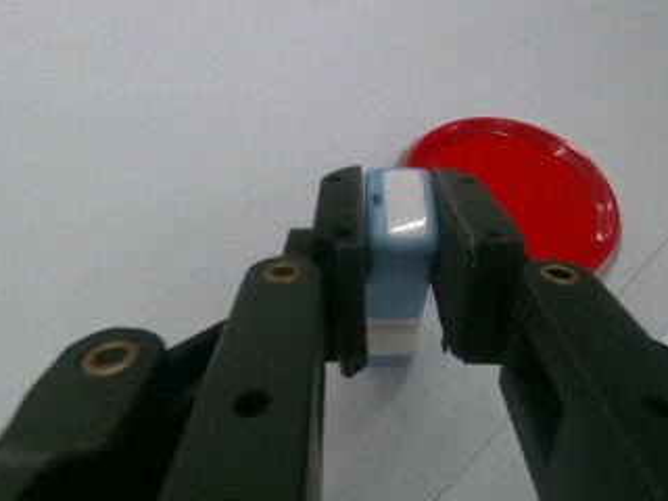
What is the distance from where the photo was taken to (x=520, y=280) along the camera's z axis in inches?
3.04

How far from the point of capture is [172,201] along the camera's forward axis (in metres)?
0.17

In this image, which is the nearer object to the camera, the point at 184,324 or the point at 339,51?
the point at 184,324

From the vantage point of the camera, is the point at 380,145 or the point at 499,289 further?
the point at 380,145

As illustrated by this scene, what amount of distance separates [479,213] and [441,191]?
0.01 metres

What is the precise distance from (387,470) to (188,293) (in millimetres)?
79

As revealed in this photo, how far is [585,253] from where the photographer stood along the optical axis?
0.459ft

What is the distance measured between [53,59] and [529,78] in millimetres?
218

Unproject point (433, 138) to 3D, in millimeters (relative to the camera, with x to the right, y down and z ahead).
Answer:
(36, -41, 163)

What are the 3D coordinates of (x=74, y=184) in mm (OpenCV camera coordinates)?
(-93, -24, 168)

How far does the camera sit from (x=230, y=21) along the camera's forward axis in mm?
229

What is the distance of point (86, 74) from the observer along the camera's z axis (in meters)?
0.20

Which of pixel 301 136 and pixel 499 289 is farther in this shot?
pixel 301 136

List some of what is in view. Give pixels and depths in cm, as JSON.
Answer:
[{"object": "small blue-and-white stamp", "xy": [399, 224], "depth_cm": 9.9}]

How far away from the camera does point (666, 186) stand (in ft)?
0.57

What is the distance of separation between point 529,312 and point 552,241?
81mm

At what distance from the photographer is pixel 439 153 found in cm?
16.3

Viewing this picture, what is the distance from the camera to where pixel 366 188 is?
10.9 cm
